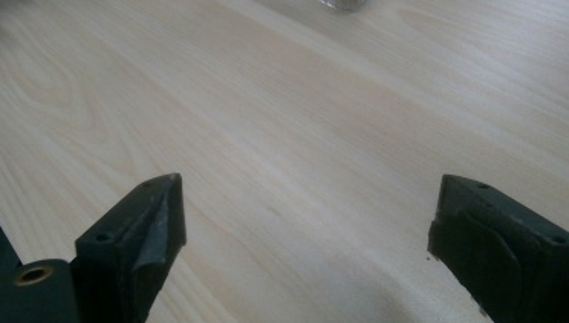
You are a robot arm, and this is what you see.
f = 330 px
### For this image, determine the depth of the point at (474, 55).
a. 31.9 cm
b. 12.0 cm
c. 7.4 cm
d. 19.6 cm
d

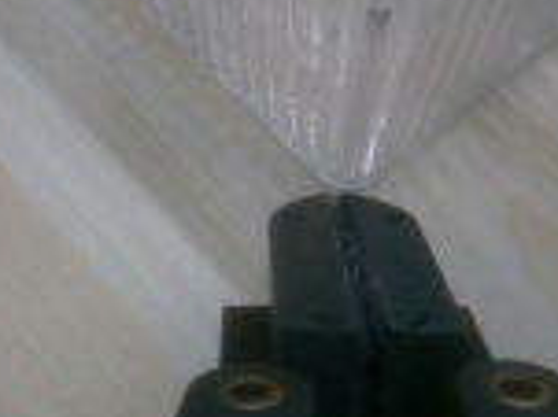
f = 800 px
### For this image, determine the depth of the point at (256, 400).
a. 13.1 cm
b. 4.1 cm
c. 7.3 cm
c

